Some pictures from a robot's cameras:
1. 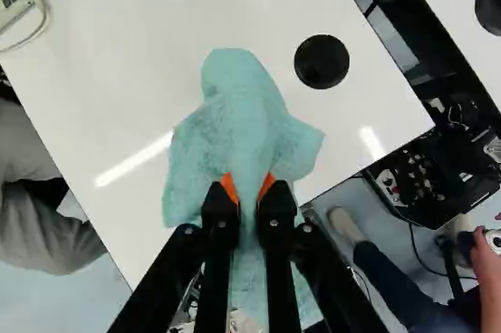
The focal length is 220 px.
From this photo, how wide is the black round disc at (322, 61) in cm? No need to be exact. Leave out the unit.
9
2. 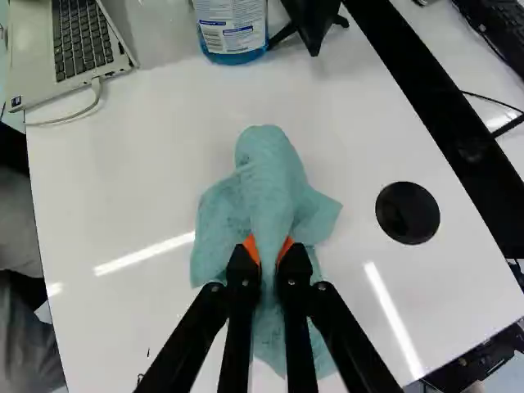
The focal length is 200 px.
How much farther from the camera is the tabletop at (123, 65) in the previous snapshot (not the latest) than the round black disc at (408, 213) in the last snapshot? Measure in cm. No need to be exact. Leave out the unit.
11
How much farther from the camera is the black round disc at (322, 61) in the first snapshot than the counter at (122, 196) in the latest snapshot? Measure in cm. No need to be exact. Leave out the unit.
7
